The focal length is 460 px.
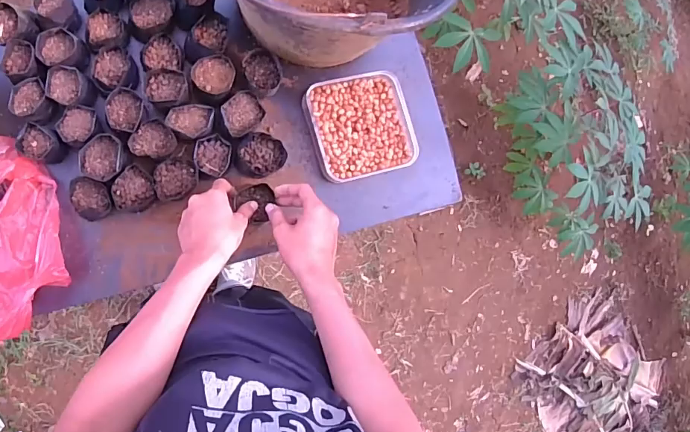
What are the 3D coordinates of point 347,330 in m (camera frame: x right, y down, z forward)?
(0.005, 0.123, 0.489)

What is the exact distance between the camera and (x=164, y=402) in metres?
0.319

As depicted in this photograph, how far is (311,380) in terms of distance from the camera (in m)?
0.448

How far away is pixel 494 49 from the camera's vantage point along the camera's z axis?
5.566 feet

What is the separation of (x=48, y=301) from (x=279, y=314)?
0.384 m

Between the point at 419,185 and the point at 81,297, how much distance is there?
1.872 feet

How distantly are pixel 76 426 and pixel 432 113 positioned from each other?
686 mm

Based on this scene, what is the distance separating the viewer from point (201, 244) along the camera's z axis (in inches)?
19.63

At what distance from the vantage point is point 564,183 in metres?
1.762

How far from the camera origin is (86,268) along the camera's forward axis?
0.603 metres

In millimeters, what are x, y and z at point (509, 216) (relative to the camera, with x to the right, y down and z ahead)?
(645, -5, 1700)

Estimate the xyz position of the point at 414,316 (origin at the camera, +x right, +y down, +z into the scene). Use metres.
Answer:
(0.259, 0.354, 1.616)

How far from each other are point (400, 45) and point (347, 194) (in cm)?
27.8

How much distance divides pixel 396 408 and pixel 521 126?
121.3 centimetres

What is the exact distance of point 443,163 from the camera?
762mm

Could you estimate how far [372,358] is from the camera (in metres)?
0.475

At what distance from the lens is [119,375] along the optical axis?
0.342m
